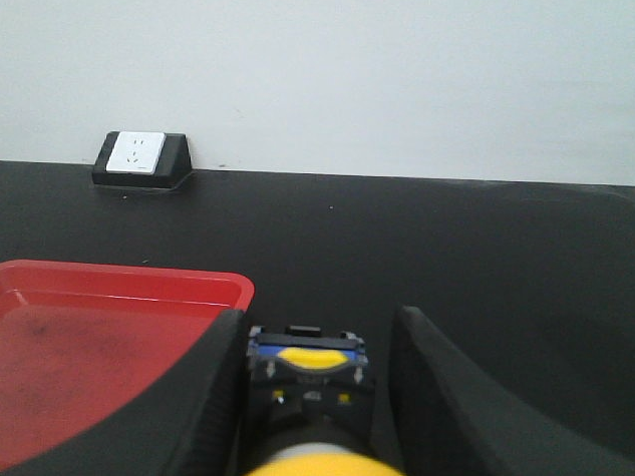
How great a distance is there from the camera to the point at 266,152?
2.883 ft

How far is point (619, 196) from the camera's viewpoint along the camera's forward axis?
76.8 centimetres

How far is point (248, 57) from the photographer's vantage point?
79.4cm

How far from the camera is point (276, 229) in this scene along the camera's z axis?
0.711 m

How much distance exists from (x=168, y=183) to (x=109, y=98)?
0.195 m

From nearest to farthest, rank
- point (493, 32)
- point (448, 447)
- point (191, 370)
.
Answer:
1. point (448, 447)
2. point (191, 370)
3. point (493, 32)

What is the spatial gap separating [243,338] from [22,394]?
1.461 ft

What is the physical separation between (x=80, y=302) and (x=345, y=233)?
34.1 centimetres

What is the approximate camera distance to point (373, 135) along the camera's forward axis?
2.716 feet

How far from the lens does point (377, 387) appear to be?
1.546 feet

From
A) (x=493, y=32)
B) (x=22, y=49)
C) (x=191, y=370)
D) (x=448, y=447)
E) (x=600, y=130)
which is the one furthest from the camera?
(x=22, y=49)

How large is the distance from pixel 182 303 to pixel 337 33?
46.5 cm

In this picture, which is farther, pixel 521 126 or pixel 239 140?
pixel 239 140

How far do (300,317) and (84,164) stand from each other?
24.68 inches

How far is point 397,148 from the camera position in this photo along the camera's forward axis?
834mm

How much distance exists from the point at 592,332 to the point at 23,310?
2.009ft

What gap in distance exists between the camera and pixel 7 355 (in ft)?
1.654

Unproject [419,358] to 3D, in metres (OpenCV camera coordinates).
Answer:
(0.020, 0.024, 0.099)

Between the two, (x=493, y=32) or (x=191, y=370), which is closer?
(x=191, y=370)

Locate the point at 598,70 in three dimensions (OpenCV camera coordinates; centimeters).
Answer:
(40.8, -24.4, 71.9)

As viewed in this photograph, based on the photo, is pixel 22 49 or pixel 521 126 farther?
pixel 22 49

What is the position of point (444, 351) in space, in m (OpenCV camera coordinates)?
(0.025, 0.022, 0.099)

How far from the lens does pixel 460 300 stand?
561 mm
